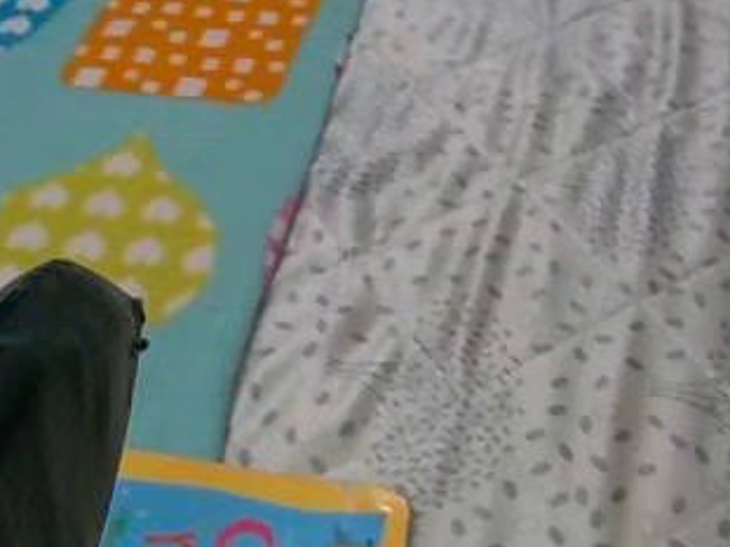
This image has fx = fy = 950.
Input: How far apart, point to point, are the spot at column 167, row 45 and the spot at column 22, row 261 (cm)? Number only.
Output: 17.5
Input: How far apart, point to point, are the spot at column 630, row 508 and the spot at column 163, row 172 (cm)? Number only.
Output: 28.8
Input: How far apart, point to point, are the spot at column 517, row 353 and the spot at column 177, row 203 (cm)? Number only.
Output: 19.1
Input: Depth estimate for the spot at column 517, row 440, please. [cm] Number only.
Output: 40.8
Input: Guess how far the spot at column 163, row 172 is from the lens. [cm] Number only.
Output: 50.7
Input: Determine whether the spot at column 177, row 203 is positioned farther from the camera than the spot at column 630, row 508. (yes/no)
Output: yes
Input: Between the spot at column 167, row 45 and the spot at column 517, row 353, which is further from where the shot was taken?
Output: spot at column 167, row 45
